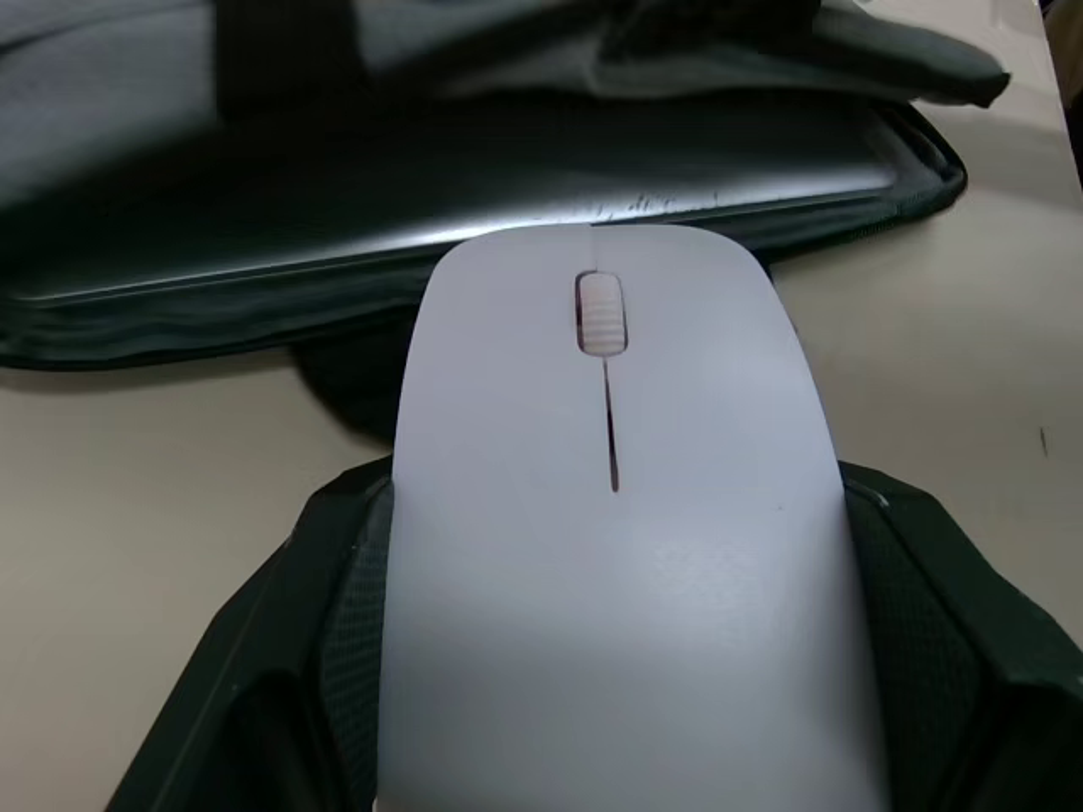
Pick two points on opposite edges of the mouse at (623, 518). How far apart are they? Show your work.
Real size ≈ 5.5 cm
Endpoints: (393, 518), (845, 518)
Size in the image = 845 − 393 = 452 px
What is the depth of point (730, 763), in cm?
6.8
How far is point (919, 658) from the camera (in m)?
0.065
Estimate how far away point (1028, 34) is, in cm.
36.9
